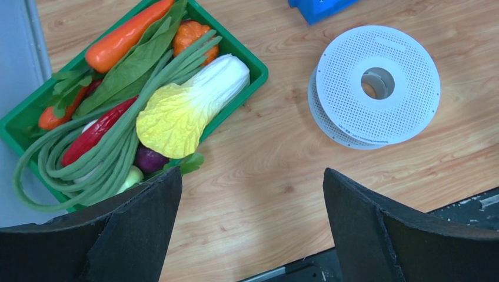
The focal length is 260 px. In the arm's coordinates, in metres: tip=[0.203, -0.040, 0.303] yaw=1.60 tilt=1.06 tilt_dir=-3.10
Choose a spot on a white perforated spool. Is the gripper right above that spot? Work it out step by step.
White perforated spool: at (383, 121)
Going straight down, the gripper lands at: (255, 182)
Error right in the image ≈ 0.200 m
Error up in the image ≈ 0.094 m
Image right, in the arm's axes = (cos(yaw), sin(yaw)) = (cos(1.60), sin(1.60)) = (-0.029, 1.000)
Image up, in the arm's axes = (-sin(yaw), cos(yaw)) = (-1.000, -0.029)
Move = error right × image right + error up × image up = 0.200 × (-0.029, 1.000) + 0.094 × (-1.000, -0.029) = (-0.100, 0.197) m
New position = tip + move = (0.203, -0.040) + (-0.100, 0.197) = (0.103, 0.157) m
Length of the move = √((-0.100)² + 0.197²) = 0.221 m
Lined up (within 0.02 m)? 0.221 ≥ 0.02, so no
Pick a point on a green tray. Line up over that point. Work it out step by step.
Green tray: at (21, 117)
Going straight down, the gripper lands at: (255, 182)
Error right in the image ≈ -0.367 m
Error up in the image ≈ 0.096 m
Image right, in the arm's axes = (cos(yaw), sin(yaw)) = (cos(1.60), sin(1.60)) = (-0.029, 1.000)
Image up, in the arm's axes = (-sin(yaw), cos(yaw)) = (-1.000, -0.029)
Move = error right × image right + error up × image up = -0.367 × (-0.029, 1.000) + 0.096 × (-1.000, -0.029) = (-0.085, -0.370) m
New position = tip + move = (0.203, -0.040) + (-0.085, -0.370) = (0.118, -0.410) m
Length of the move = √((-0.085)² + (-0.370)²) = 0.380 m
Lined up to begin with (within 0.02 m)? 0.380 ≥ 0.02, so no
